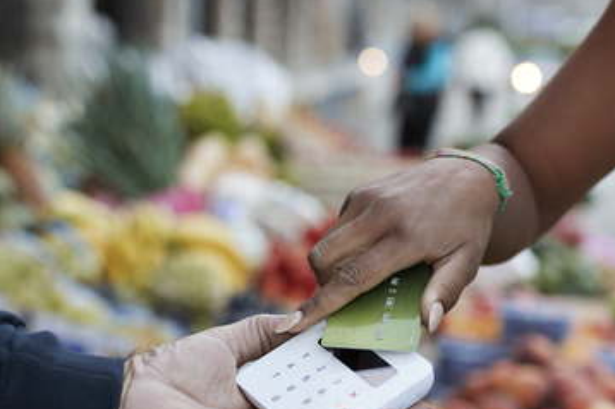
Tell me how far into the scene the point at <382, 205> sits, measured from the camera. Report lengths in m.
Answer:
0.990 m
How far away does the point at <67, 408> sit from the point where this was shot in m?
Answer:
0.944 m
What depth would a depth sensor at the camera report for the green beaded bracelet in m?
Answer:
1.046 m
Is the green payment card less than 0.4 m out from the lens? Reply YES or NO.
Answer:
NO
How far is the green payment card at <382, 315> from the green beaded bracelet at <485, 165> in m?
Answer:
0.125 m
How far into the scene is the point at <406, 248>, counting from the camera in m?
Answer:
0.985 m
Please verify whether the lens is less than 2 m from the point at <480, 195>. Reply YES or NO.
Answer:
YES
